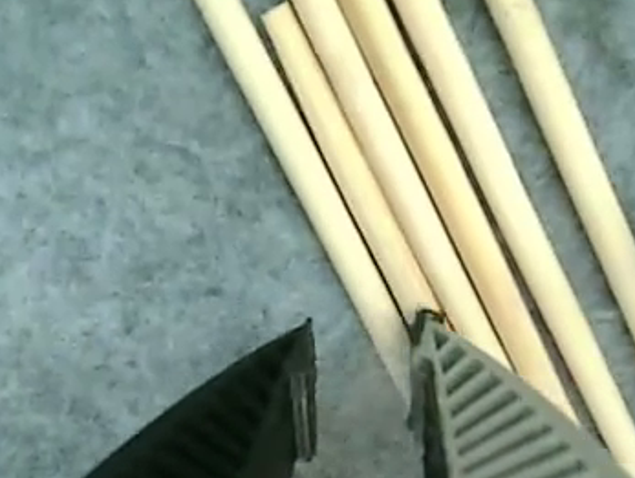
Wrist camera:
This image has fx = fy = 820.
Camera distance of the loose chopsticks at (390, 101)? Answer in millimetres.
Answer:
118 mm
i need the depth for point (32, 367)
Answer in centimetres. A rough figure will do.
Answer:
14 cm
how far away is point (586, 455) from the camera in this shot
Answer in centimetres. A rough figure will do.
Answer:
9 cm
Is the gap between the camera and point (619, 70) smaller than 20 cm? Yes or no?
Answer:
Yes
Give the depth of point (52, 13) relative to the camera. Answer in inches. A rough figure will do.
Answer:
5 in
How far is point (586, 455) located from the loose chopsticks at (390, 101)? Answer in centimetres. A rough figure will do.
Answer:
6 cm
